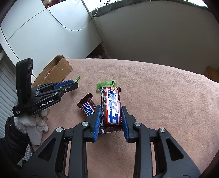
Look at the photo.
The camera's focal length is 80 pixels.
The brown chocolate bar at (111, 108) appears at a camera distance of 0.109 meters.
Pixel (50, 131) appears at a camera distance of 0.166 meters.
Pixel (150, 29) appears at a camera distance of 0.410 meters.
